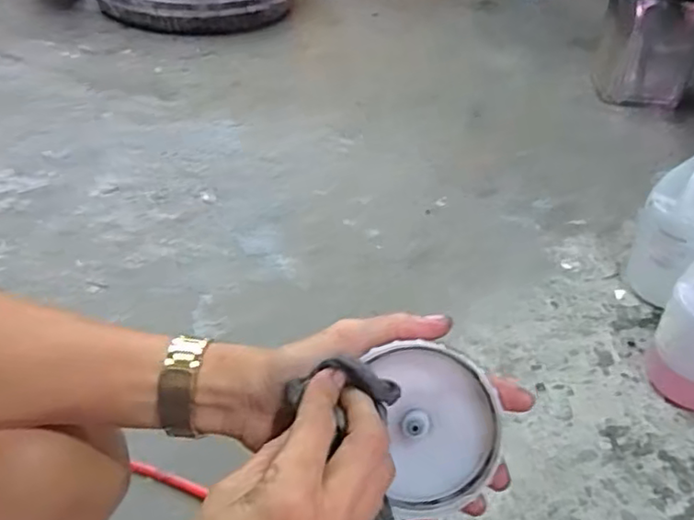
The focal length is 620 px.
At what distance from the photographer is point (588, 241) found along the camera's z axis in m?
1.23

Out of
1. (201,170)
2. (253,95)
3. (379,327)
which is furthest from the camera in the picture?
(253,95)

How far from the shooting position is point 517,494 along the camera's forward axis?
790mm

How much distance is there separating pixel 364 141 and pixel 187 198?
43.3 centimetres

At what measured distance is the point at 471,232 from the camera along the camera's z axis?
1.25 m

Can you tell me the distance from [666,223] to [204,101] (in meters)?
1.17

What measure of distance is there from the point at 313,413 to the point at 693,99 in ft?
6.25

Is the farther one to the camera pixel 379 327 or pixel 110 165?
pixel 110 165

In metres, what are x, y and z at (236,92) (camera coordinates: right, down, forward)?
(-0.280, -0.435, 1.721)

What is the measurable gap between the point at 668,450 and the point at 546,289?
367mm

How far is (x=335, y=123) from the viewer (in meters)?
1.58

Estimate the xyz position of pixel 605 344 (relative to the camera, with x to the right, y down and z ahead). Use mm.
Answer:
(436, 143, 1003)

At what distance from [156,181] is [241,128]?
0.910 ft

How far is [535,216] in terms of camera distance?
1.29 m

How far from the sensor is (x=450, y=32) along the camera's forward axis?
2096 millimetres

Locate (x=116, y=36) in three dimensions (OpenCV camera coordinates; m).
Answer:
(-0.669, -0.656, 2.007)

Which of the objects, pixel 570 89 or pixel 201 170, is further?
pixel 570 89

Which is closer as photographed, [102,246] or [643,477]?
[643,477]

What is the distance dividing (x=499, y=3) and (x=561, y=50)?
0.48m

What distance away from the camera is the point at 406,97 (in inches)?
65.72

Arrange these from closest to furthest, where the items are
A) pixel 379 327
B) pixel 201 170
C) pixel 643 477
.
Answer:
1. pixel 379 327
2. pixel 643 477
3. pixel 201 170

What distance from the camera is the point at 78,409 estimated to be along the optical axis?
367 mm

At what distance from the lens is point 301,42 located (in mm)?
1992
